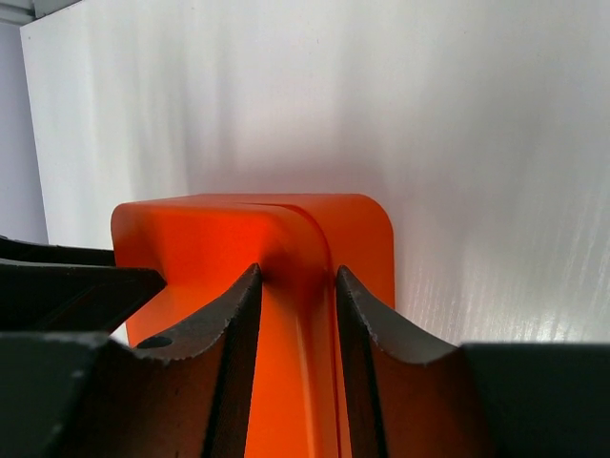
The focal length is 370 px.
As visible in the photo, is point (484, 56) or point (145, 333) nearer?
point (484, 56)

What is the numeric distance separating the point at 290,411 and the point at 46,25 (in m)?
0.515

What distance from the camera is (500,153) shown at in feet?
0.476

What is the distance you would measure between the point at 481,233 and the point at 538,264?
0.024 meters

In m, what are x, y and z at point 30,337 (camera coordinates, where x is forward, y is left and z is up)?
(0.035, 0.026, -0.010)

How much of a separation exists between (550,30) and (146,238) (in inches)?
8.31

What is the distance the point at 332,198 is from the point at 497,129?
75 millimetres

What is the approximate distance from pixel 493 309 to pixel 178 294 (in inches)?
6.04

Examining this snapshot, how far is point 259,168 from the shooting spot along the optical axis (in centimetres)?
23.5

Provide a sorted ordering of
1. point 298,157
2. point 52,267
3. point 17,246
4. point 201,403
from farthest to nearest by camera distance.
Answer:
1. point 17,246
2. point 298,157
3. point 52,267
4. point 201,403

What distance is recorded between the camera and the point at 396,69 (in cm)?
16.7

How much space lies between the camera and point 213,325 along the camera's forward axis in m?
0.085

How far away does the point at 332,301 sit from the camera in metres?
0.148

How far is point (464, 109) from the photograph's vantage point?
0.151 meters

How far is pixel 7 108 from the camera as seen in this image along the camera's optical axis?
21.17 inches

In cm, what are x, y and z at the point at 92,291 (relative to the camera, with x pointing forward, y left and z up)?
(18.6, 10.7, -3.2)

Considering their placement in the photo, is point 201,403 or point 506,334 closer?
point 201,403

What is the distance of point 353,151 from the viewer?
0.619ft

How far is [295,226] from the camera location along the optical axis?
144mm

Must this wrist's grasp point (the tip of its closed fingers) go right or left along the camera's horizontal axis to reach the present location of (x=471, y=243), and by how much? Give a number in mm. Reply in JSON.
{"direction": "right", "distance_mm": 73}

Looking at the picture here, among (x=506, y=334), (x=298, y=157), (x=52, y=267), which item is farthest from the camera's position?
(x=298, y=157)

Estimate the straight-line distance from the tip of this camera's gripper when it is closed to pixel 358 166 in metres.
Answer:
0.069

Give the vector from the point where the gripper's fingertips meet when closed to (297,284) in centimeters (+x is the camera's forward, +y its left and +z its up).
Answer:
(-1.0, 0.0, -0.3)

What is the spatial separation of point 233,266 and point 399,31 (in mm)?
127

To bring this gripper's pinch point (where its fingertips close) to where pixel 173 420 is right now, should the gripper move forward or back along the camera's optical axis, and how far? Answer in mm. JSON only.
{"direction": "back", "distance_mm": 95}

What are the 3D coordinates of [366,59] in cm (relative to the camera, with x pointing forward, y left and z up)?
(17.6, -2.8, 8.0)
